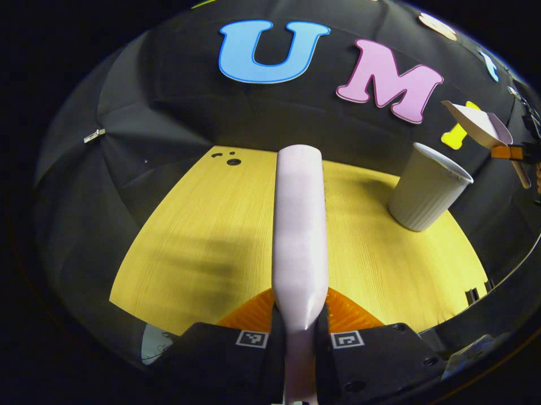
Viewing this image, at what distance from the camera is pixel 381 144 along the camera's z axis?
521 mm

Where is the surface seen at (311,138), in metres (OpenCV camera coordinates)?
(0.139, -0.259, 0.583)

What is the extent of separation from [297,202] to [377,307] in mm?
311

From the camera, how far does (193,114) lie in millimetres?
563

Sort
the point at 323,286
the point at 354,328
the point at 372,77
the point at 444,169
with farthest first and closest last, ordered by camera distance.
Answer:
the point at 372,77 > the point at 444,169 > the point at 323,286 > the point at 354,328

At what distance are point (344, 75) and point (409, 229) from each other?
1.791 ft

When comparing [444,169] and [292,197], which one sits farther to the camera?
[444,169]

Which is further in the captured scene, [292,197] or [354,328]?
[292,197]

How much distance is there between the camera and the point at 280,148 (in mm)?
659

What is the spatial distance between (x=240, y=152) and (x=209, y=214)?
38.3cm

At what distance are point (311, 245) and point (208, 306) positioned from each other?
26.2 centimetres

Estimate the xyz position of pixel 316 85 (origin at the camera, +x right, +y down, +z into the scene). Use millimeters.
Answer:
(116, -387, 407)

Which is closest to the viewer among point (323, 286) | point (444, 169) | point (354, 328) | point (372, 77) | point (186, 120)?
point (354, 328)

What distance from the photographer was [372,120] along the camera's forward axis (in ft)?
1.463

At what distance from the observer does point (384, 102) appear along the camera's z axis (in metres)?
0.379

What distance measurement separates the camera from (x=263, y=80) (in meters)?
0.429

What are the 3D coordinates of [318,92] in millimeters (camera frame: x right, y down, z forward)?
(125, -372, 426)

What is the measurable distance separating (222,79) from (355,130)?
0.480m

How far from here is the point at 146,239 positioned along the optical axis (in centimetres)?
34.6

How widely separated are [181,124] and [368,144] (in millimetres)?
720

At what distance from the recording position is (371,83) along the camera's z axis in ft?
1.140

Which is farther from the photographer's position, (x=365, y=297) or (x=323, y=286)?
(x=365, y=297)

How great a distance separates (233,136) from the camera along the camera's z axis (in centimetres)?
64.7
